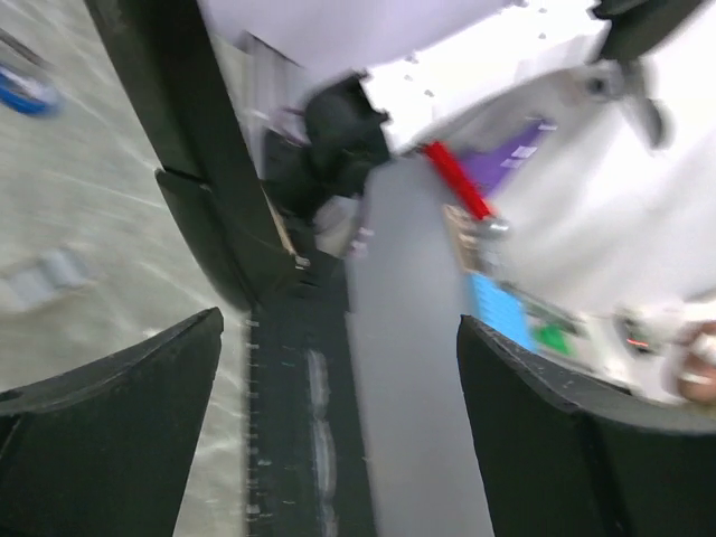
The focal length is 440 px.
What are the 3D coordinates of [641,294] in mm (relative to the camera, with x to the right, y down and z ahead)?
(1097, 90, 1669)

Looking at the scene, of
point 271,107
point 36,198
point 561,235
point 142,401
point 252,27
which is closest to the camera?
point 142,401

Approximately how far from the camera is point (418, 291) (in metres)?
0.590

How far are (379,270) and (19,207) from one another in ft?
1.199

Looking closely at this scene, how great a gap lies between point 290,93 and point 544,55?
1.181ft

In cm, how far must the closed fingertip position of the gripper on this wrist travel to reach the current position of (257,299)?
3.4

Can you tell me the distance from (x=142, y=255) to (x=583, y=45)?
39.1cm

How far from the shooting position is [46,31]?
37.5cm

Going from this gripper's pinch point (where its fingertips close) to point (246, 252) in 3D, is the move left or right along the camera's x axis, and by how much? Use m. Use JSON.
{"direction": "left", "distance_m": 0.032}

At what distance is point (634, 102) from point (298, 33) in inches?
18.62

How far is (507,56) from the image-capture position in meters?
0.355

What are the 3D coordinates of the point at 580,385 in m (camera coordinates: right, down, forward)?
(0.045, 0.023, 0.088)

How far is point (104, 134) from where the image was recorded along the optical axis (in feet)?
1.196

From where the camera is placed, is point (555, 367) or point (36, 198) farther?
point (36, 198)

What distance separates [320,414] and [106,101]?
0.333 m

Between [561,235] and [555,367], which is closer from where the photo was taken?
[555,367]

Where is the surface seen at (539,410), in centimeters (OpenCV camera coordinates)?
(3.5, 2.6, 8.3)

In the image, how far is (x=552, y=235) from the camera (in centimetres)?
126.5

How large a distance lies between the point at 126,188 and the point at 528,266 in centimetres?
128.0

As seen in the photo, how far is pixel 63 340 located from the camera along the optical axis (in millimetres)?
270

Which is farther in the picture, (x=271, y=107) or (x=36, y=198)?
(x=271, y=107)

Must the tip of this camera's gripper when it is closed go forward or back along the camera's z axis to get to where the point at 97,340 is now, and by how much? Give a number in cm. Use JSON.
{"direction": "forward", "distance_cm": 13.5}

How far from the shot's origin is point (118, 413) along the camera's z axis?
8.5cm

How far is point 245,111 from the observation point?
0.517 metres

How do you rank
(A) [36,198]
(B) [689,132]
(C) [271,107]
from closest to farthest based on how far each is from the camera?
(A) [36,198]
(C) [271,107]
(B) [689,132]

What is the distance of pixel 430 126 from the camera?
0.391 meters

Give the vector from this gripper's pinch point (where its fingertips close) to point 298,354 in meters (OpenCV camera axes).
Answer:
(-0.046, 0.056, 0.243)
